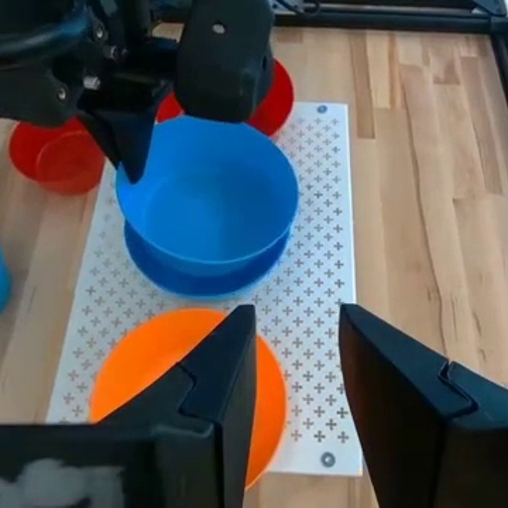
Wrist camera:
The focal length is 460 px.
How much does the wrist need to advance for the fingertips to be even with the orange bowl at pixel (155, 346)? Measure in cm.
16.6 cm
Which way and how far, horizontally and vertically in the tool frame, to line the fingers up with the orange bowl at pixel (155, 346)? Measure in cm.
left: 8.3 cm, then down: 10.9 cm
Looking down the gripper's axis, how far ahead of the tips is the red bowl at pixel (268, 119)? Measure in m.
0.313 m
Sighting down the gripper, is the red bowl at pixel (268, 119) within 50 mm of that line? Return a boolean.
true
